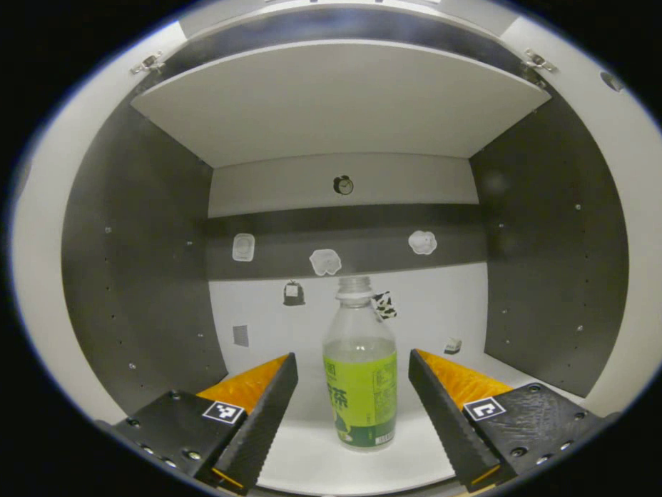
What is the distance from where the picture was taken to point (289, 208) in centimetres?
34.5

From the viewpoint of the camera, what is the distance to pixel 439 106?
8.13 inches

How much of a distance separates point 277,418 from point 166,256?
0.246m

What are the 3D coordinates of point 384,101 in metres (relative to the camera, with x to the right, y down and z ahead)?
(0.057, -0.198, 0.212)

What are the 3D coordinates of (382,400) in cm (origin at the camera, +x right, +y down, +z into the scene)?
(3.7, 13.7, 14.0)

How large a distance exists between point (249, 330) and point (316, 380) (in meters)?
0.145

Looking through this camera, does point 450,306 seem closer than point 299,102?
No

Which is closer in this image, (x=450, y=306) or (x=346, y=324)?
(x=346, y=324)

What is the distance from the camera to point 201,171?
1.043 ft

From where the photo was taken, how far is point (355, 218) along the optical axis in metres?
0.341

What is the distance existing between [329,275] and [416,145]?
277 millimetres

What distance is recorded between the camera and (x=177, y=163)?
24.6cm

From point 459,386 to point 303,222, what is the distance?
30.7 centimetres

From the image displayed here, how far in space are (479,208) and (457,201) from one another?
0.048 m

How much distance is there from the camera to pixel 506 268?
27.3 cm

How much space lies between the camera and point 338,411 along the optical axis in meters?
0.145

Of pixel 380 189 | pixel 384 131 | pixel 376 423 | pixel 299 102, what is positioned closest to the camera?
pixel 376 423

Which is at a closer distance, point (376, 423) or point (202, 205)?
point (376, 423)

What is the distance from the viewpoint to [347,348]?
0.146 metres

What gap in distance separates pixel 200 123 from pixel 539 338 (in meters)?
0.547

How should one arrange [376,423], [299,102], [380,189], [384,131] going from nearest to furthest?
[376,423] → [299,102] → [384,131] → [380,189]

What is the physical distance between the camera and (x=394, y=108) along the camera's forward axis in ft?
0.741

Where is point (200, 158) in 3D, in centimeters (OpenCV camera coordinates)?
(-22.2, -16.8, 30.7)
